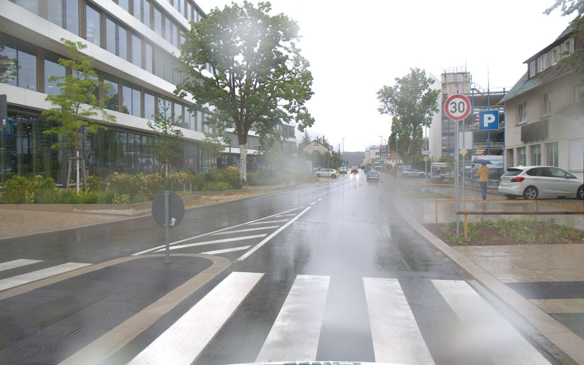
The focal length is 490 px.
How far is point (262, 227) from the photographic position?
12582mm

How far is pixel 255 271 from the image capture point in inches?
287

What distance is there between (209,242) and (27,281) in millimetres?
3851

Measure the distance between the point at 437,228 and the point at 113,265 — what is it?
26.4 feet

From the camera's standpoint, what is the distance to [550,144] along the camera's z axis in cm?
3043

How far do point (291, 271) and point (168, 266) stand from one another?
186cm

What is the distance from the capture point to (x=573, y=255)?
8.57 meters

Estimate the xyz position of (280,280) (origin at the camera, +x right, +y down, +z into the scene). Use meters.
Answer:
(-0.23, 1.33, 6.82)

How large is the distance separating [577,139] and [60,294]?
91.4 ft

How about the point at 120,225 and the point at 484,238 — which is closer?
the point at 484,238

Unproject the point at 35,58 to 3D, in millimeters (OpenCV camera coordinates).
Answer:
(-18392, -8121, 34603)

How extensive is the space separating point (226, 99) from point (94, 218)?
2462 cm

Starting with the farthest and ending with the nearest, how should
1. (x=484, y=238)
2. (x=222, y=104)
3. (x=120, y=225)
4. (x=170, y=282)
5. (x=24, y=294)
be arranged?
1. (x=222, y=104)
2. (x=120, y=225)
3. (x=484, y=238)
4. (x=170, y=282)
5. (x=24, y=294)

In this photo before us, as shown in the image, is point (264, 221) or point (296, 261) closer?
point (296, 261)

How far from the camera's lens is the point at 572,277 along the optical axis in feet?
22.8

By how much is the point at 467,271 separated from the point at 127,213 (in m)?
11.5

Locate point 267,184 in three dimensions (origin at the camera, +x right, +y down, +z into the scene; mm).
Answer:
(-2097, 316, 35541)

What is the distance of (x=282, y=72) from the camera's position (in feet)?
132

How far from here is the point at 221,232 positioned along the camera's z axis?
37.7ft

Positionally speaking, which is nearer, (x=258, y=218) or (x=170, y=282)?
(x=170, y=282)

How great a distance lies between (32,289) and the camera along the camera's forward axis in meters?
5.94

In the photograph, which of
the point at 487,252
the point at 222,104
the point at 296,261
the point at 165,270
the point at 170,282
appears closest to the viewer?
the point at 170,282

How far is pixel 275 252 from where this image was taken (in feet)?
29.2
